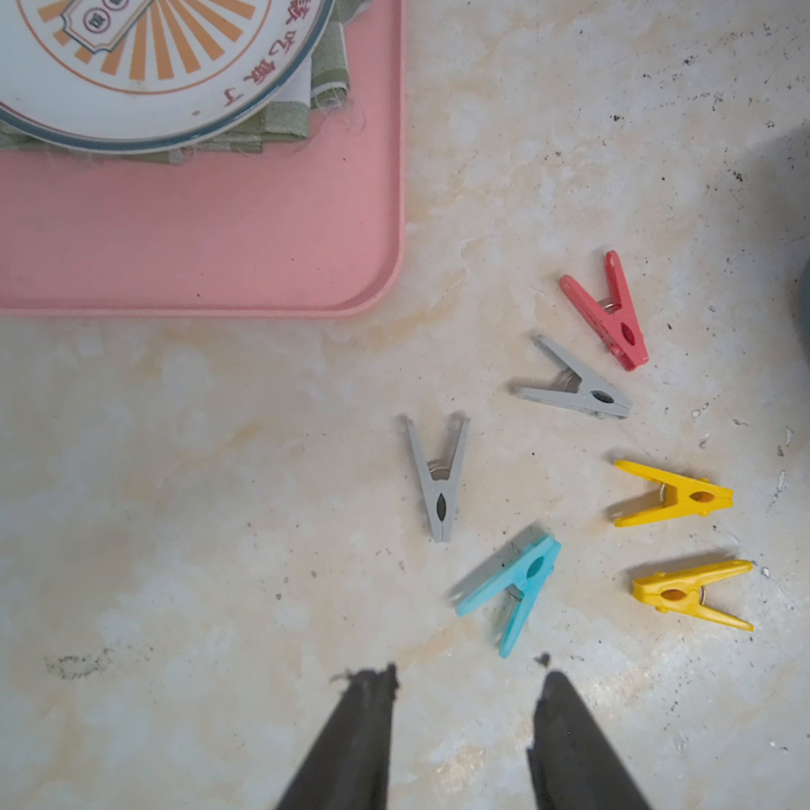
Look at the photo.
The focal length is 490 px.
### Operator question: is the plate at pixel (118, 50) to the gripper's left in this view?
yes

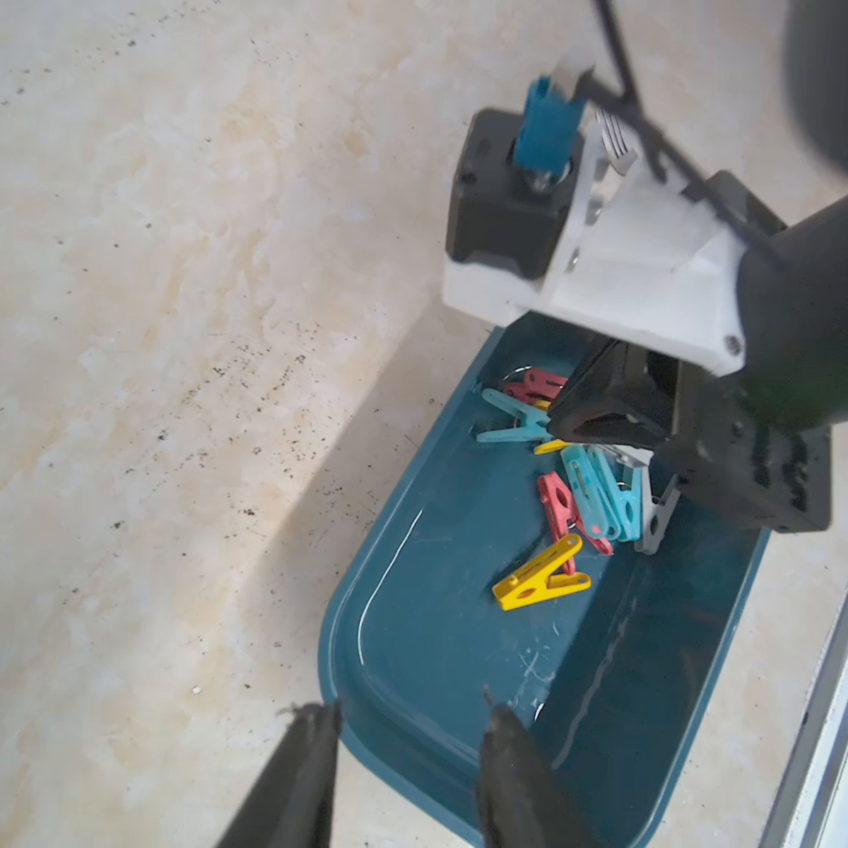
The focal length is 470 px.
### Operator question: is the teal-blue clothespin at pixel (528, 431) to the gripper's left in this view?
no

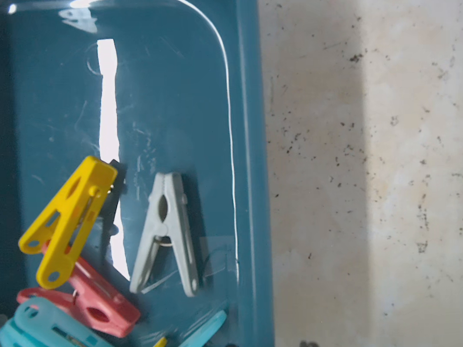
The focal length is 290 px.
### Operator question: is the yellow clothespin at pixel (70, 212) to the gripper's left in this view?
yes

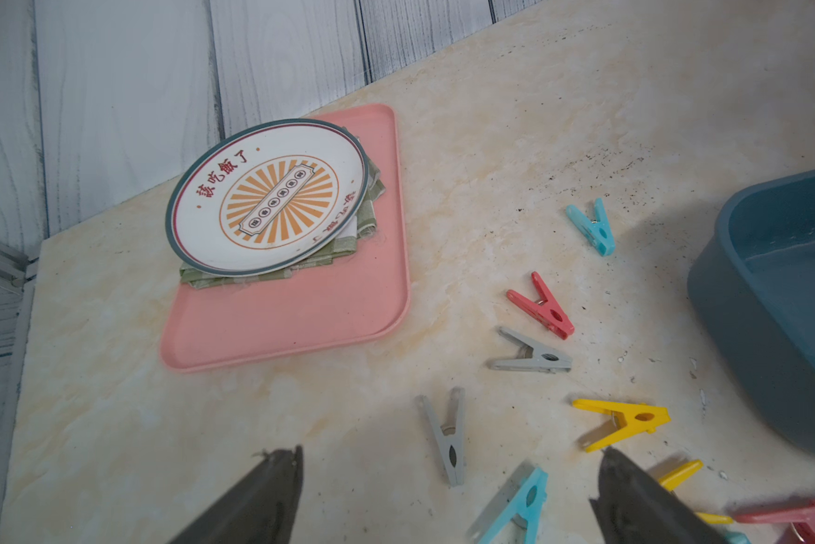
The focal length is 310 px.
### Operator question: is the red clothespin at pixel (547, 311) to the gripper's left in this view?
no

